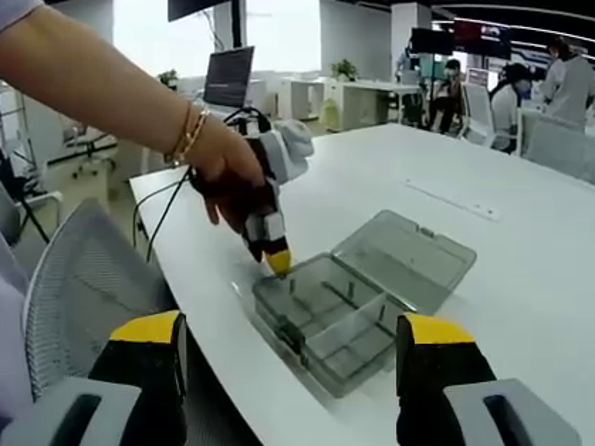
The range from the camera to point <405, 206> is 2 feet.
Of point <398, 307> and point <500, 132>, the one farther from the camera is point <500, 132>.
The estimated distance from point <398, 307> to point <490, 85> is 10 feet.
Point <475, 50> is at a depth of 7 feet.
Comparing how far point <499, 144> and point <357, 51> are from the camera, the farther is point <357, 51>.
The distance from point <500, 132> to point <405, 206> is 6 feet.
